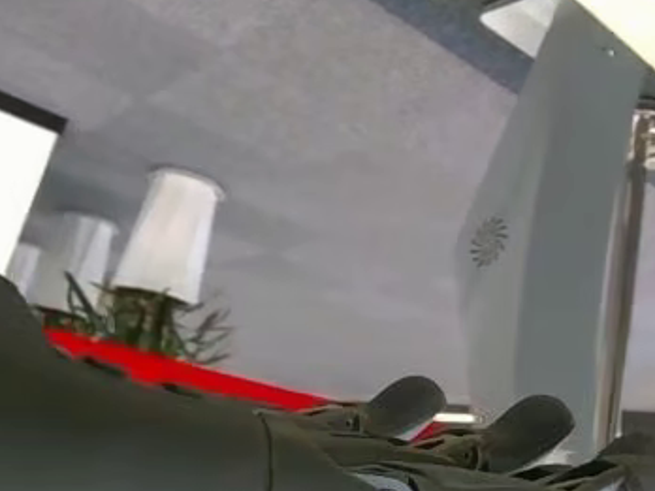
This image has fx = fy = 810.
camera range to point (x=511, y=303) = 1.277 m
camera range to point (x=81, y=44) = 2.206 m
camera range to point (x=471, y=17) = 1.647 m
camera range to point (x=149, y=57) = 2.180 m
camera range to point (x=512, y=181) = 1.372 m
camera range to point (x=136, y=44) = 2.139 m
